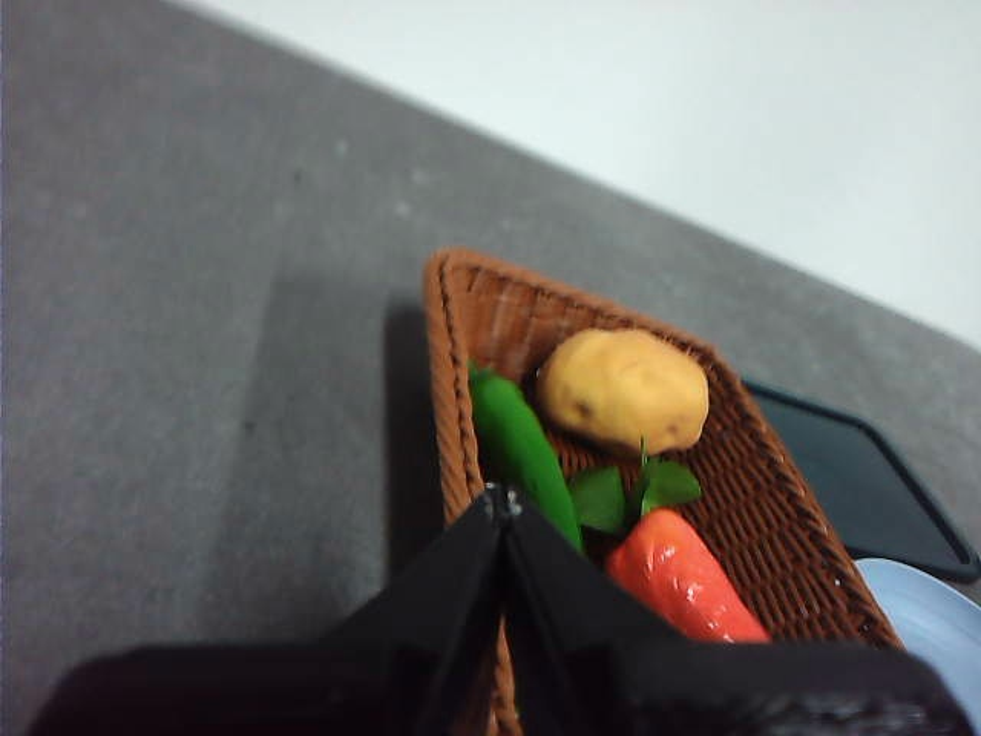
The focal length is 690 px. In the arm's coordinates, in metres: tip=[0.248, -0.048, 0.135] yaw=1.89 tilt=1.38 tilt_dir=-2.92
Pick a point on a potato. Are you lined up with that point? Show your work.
Potato: pixel (618, 387)
Where the gripper would land if it went straight down: below the picture
Error right in the picture ~ 0.093 m
Error up in the picture ~ 0.180 m
Picture right, in the arm's axes = (cos(yaw), sin(yaw)) = (cos(1.89), sin(1.89)) = (-0.314, 0.949)
Picture up, in the arm's axes = (-sin(yaw), cos(yaw)) = (-0.949, -0.314)
Move = error right * picture right + error up * picture up = 0.093 * (-0.314, 0.949) + 0.180 * (-0.949, -0.314) = (-0.200, 0.032) m
New position = tip + move = (0.248, -0.048) + (-0.200, 0.032) = (0.048, -0.016) m
Distance to move = sqrt((-0.200)**2 + 0.032**2) = 0.203 m
Lined up (within 0.02 m)? 0.203 >= 0.02, so no
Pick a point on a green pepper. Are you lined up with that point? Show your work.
Green pepper: pixel (512, 440)
Where the gripper would land if it went straight down: below the picture
Error right in the picture ~ 0.046 m
Error up in the picture ~ 0.137 m
Picture right, in the arm's axes = (cos(yaw), sin(yaw)) = (cos(1.89), sin(1.89)) = (-0.314, 0.949)
Picture up, in the arm's axes = (-sin(yaw), cos(yaw)) = (-0.949, -0.314)
Move = error right * picture right + error up * picture up = 0.046 * (-0.314, 0.949) + 0.137 * (-0.949, -0.314) = (-0.144, 0.001) m
New position = tip + move = (0.248, -0.048) + (-0.144, 0.001) = (0.104, -0.047) m
Distance to move = sqrt((-0.144)**2 + 0.001**2) = 0.144 m
Lined up (within 0.02 m)? 0.144 >= 0.02, so no
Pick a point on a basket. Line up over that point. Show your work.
Basket: pixel (498, 315)
Where the gripper would land if it went straight down: below the picture
Error right in the picture ~ 0.037 m
Error up in the picture ~ 0.236 m
Picture right, in the arm's axes = (cos(yaw), sin(yaw)) = (cos(1.89), sin(1.89)) = (-0.314, 0.949)
Picture up, in the arm's axes = (-sin(yaw), cos(yaw)) = (-0.949, -0.314)
Move = error right * picture right + error up * picture up = 0.037 * (-0.314, 0.949) + 0.236 * (-0.949, -0.314) = (-0.236, -0.039) m
New position = tip + move = (0.248, -0.048) + (-0.236, -0.039) = (0.012, -0.087) m
Distance to move = sqrt((-0.236)**2 + (-0.039)**2) = 0.239 m
Already lined up (within 0.02 m)? 0.239 >= 0.02, so no
